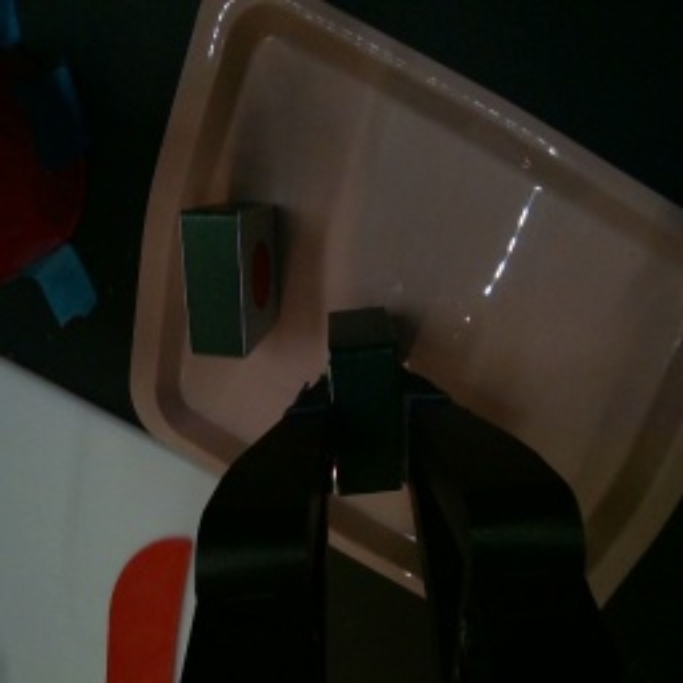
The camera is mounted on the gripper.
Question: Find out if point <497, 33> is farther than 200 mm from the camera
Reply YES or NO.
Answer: NO

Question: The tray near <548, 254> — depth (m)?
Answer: 0.144

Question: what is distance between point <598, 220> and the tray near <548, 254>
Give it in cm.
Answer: 1.7

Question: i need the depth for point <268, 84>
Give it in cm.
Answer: 14.2

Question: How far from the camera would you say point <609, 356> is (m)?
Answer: 0.149

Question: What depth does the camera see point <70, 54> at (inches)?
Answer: 6.1

